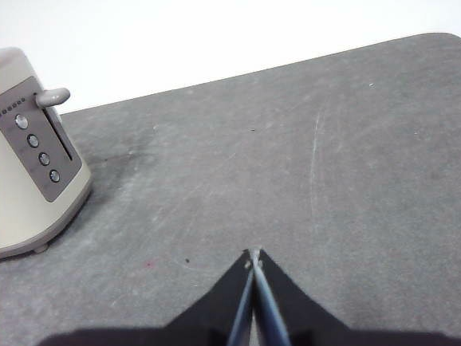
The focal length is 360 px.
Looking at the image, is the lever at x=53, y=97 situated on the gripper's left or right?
My answer: left.
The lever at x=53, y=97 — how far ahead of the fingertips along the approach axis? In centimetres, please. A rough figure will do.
Approx. 27 cm.
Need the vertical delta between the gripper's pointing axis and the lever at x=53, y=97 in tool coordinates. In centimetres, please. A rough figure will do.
Offset is 3 cm up.
